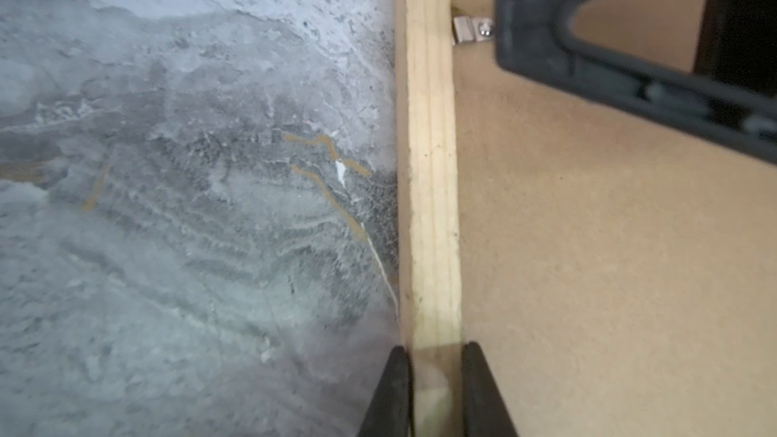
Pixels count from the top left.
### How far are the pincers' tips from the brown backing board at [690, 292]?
9.7 centimetres

